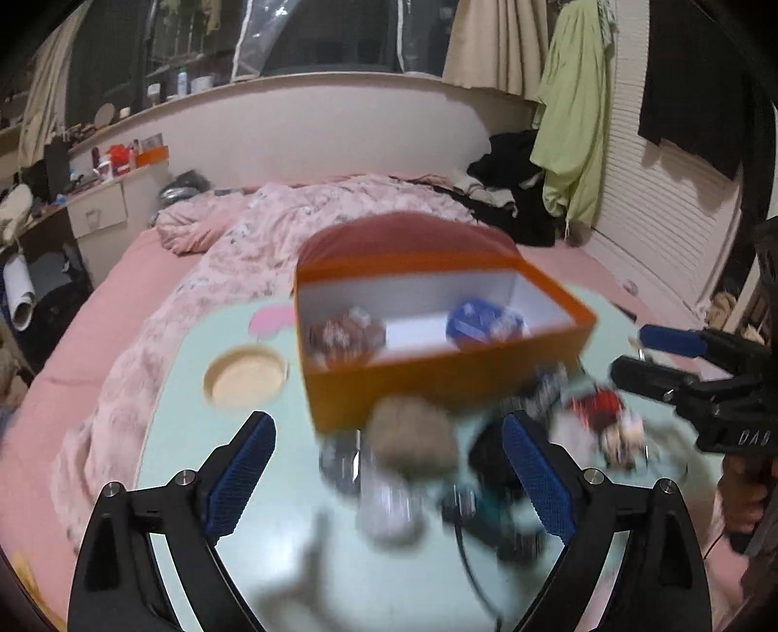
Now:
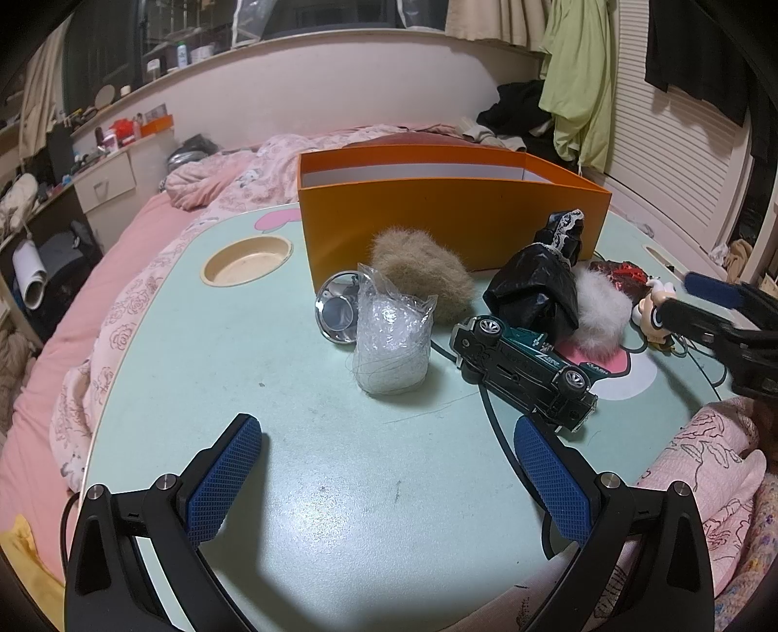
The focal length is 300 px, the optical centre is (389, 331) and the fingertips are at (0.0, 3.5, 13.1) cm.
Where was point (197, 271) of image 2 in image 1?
[197, 384]
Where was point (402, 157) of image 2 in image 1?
[396, 271]
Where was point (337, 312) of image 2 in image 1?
[338, 467]
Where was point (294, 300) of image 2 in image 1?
[296, 437]
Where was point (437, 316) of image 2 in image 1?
[425, 474]
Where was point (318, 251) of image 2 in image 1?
[319, 412]
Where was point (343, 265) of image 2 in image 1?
[342, 424]
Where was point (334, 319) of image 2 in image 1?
[337, 472]
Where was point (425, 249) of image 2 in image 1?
[418, 429]
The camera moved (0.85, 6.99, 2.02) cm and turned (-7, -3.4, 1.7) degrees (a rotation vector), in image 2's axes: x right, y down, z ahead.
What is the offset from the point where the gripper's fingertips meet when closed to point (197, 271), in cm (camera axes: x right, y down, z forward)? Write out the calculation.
In image 1: (197, 384)
Lens distortion: too large to triangulate
Depth by eye ≈ 20.7 cm
Right of the camera ≈ -15.7 cm
Down from the camera ≈ -5.0 cm
Offset = (right, down, depth) − fingertips = (-15.7, -5.0, 20.7) − (0.0, 3.5, 13.1) = (-15.7, -8.5, 7.6) cm
Between the fingers? no
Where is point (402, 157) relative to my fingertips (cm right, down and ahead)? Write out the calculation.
In image 1: (396, 271)
Lens distortion: too large to triangulate
Depth by eye ≈ 24.3 cm
Right of the camera ≈ 1.3 cm
Down from the camera ≈ -16.0 cm
Offset = (right, down, depth) − fingertips = (1.3, -16.0, 24.3) − (0.0, 3.5, 13.1) = (1.3, -19.5, 11.2) cm
Between the fingers? no
